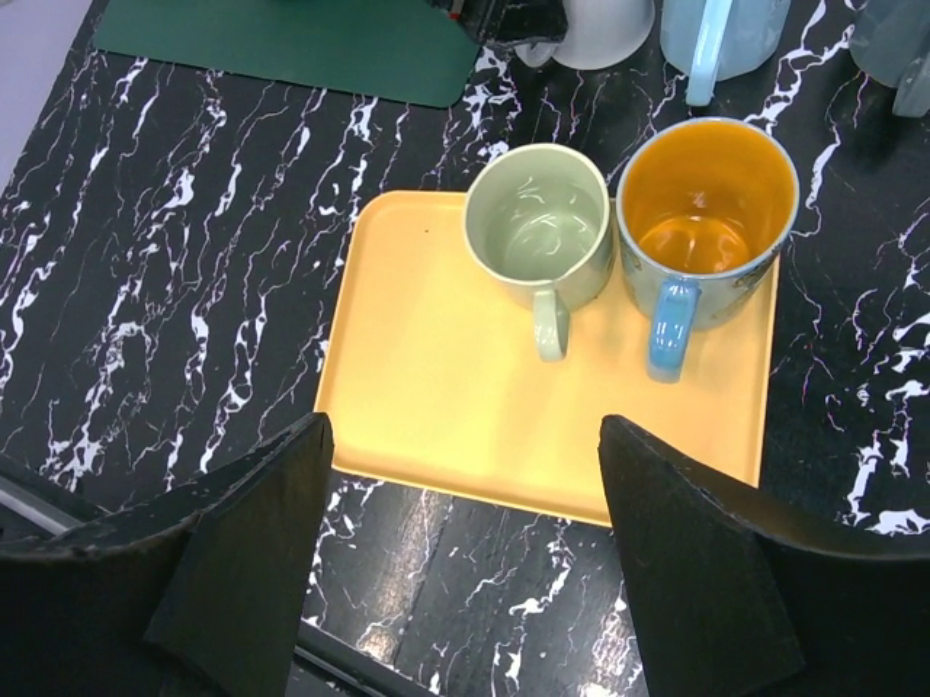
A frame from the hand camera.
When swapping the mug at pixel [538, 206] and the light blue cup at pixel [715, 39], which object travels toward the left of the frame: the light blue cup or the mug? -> the light blue cup
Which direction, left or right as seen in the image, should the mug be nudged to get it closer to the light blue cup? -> right
